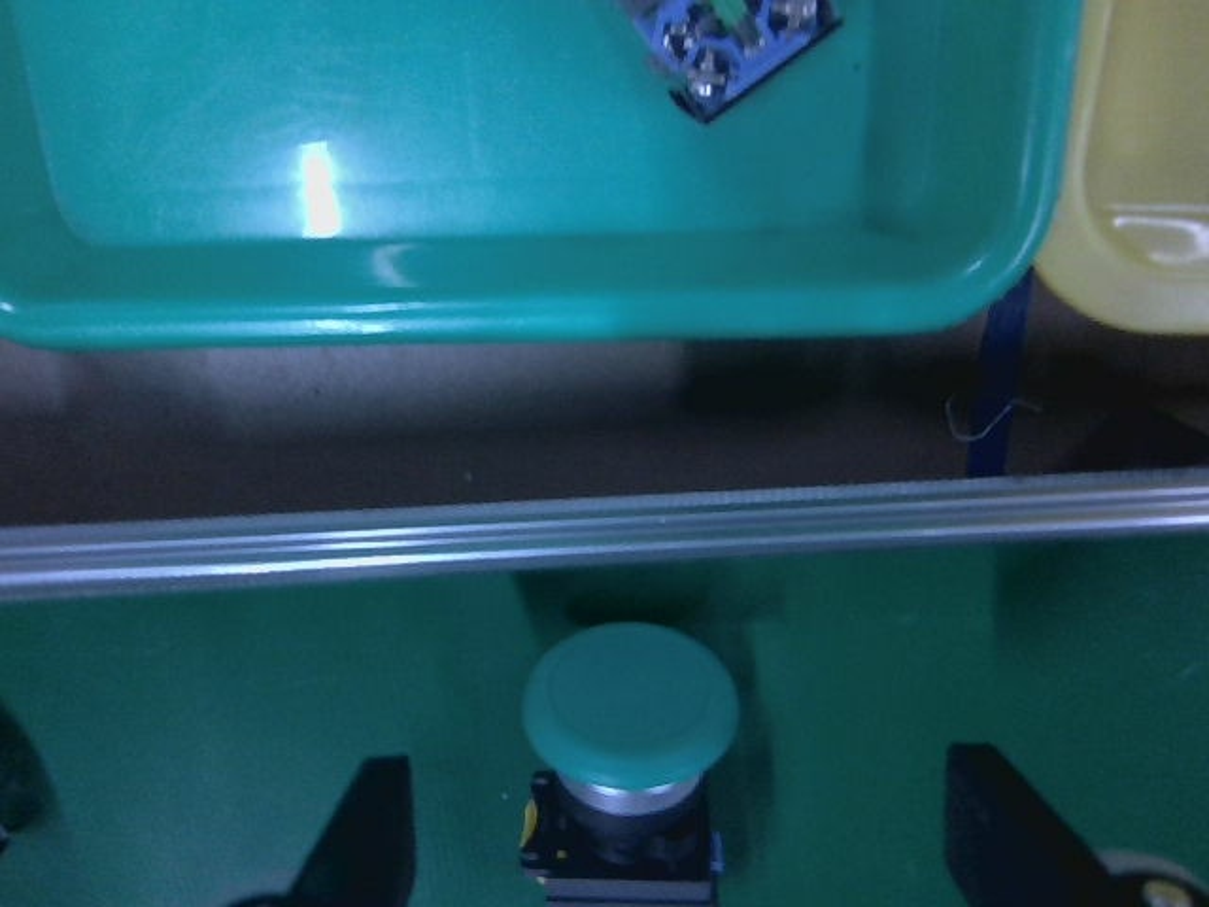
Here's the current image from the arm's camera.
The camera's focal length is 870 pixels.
Side to side, the width of the green-capped push-button is about 4.2 cm.
The image puts the green-capped push-button at a depth of 16.9 cm.
